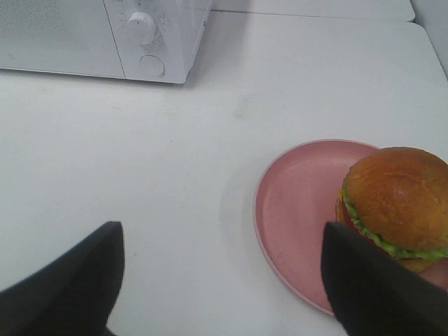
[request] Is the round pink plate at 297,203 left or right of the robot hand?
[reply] Right
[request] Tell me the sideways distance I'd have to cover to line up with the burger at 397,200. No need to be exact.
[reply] Right 15 cm
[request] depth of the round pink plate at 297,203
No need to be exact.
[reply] 40 cm
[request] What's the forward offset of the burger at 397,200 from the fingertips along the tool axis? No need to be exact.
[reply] 15 cm
